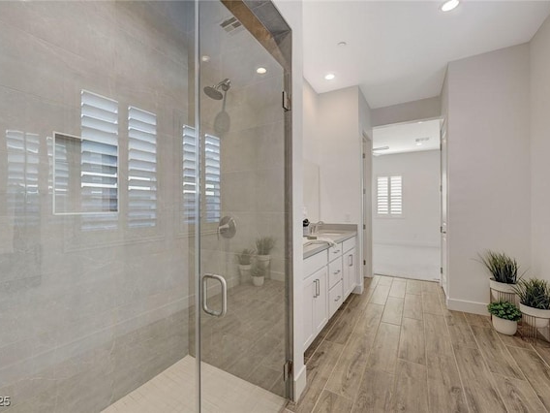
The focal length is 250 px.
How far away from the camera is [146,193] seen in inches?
65.1

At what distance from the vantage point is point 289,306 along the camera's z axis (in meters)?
1.60

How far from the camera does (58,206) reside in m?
1.23

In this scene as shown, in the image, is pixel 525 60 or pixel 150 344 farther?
pixel 525 60

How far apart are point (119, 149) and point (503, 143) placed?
3780mm

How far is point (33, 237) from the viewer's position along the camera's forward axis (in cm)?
115

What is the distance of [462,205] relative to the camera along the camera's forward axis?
3.09 metres

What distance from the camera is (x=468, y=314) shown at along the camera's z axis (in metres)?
2.99

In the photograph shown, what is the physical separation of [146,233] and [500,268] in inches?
137

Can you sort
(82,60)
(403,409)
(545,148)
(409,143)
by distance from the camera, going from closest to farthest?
(82,60) < (403,409) < (545,148) < (409,143)

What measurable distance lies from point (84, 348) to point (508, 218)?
3999 mm

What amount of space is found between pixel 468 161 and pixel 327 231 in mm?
1875

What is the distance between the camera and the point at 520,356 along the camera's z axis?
217cm

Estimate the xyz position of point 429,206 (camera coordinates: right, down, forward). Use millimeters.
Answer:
(4605, 14, 7720)

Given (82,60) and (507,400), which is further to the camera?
(507,400)

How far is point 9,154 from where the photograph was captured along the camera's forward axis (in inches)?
42.2

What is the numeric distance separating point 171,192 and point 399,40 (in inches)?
108

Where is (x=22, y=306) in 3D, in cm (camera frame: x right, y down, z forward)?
(-117, 46, 111)

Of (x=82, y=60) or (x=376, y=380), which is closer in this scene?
(x=82, y=60)

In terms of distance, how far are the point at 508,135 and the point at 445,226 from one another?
1212 mm

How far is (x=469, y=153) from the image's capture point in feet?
10.0

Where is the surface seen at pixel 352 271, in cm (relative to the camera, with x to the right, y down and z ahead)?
(104, 88, 344)

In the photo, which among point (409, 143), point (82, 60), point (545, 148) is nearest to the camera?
point (82, 60)
